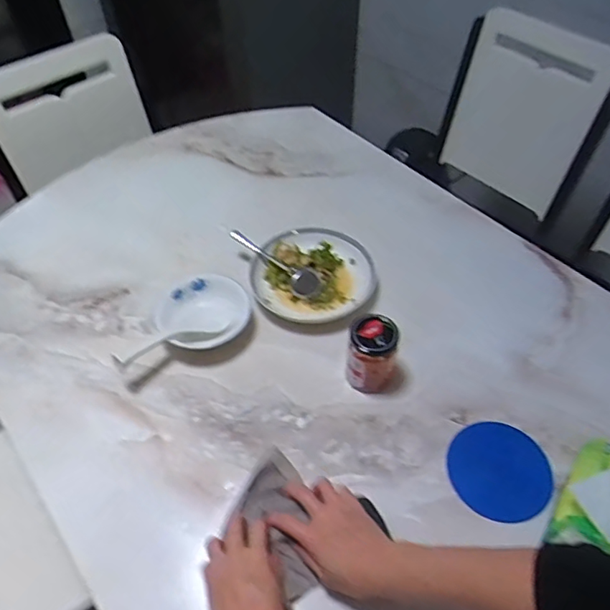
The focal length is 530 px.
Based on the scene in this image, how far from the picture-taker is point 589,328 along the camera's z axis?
80.8 cm

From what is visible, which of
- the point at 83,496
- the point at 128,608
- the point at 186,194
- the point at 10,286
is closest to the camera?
the point at 128,608

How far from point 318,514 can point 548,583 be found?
250 mm

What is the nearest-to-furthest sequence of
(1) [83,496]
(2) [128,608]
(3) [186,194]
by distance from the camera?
1. (2) [128,608]
2. (1) [83,496]
3. (3) [186,194]

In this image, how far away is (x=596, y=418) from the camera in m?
0.720

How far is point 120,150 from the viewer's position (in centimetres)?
112.1

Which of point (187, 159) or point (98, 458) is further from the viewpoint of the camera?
point (187, 159)

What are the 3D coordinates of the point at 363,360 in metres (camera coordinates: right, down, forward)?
(0.078, 0.074, 0.700)

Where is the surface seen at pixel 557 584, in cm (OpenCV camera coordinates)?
(20.4, 22.6, 42.6)

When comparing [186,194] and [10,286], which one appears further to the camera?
[186,194]

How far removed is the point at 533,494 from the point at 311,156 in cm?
76.9

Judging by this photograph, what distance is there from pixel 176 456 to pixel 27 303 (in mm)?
394

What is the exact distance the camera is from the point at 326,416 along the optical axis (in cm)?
73.1

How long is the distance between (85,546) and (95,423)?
0.530ft

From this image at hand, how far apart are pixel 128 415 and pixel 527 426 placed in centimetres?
55.2

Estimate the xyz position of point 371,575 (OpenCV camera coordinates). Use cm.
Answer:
(6.7, 27.4, 53.5)

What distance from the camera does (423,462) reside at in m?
0.691

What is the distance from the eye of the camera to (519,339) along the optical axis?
800 mm

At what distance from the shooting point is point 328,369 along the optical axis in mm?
772

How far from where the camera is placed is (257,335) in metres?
0.823

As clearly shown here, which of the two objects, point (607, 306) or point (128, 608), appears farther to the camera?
point (607, 306)

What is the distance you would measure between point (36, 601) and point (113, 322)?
56.3 centimetres

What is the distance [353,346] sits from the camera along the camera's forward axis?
695 mm
